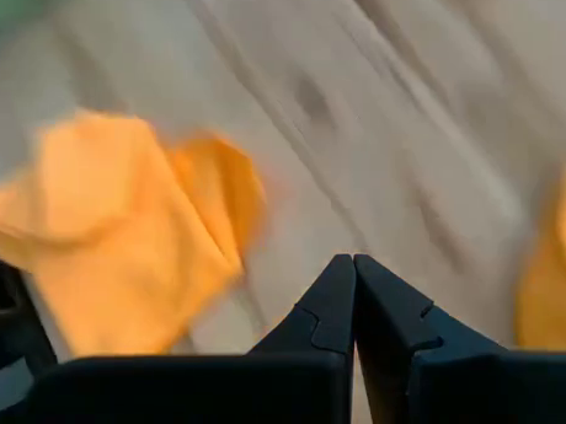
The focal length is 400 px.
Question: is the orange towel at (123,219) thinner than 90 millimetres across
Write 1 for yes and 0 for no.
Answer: 0

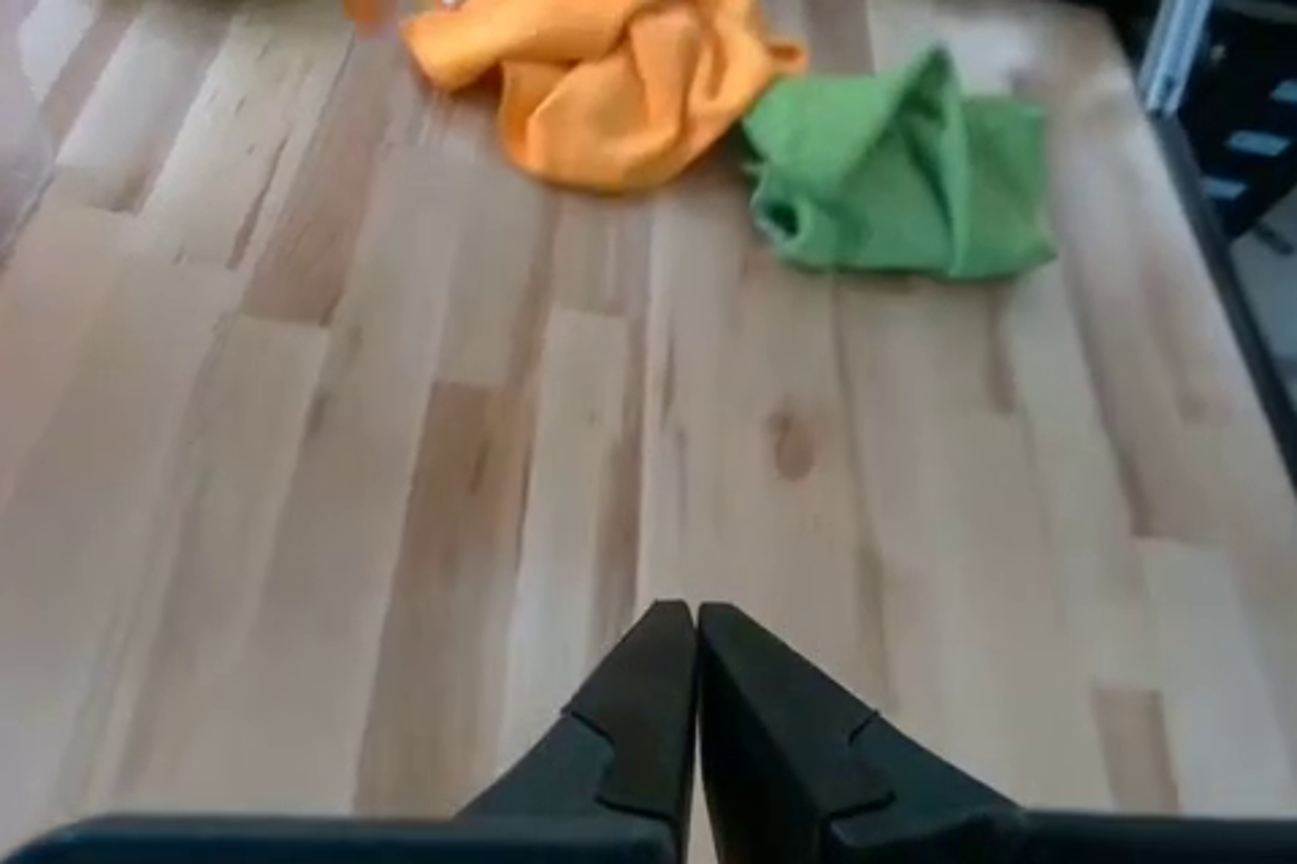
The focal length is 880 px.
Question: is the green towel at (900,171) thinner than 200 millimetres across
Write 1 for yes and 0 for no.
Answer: 1

